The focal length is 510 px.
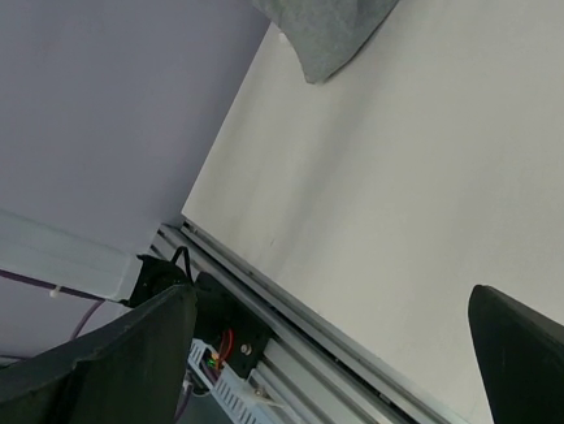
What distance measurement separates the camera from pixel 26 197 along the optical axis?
81.8 centimetres

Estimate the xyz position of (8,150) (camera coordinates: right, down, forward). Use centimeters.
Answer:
(-39.7, -9.0, 78.7)

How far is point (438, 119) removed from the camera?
0.52 meters

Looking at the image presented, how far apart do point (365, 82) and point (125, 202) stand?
0.48 m

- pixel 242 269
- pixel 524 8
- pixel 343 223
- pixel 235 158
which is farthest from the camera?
pixel 235 158

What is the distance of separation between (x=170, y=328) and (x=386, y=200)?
438mm

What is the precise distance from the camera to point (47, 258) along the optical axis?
53.7 cm

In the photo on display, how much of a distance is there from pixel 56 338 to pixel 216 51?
1.850ft

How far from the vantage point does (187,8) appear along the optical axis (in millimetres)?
857

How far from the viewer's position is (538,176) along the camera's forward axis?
41.1 cm

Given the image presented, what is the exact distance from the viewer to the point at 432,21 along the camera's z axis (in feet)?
1.89

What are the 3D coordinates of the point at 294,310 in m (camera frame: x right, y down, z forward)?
(0.015, 0.117, 0.607)

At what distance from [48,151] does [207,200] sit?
0.809 feet

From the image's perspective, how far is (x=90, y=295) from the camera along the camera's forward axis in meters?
0.59

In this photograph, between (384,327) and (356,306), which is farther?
(356,306)

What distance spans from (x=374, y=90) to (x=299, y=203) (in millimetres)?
169

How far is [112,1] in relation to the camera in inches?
31.44

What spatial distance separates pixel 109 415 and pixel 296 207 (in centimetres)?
56.6

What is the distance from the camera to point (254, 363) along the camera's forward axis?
608 millimetres

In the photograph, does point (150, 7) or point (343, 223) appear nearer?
point (343, 223)

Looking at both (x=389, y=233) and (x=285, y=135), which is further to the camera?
(x=285, y=135)

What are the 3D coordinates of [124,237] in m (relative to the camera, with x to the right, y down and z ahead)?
(-0.272, 0.045, 0.919)

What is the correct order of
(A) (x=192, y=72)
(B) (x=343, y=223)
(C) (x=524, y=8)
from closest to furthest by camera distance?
(C) (x=524, y=8), (B) (x=343, y=223), (A) (x=192, y=72)
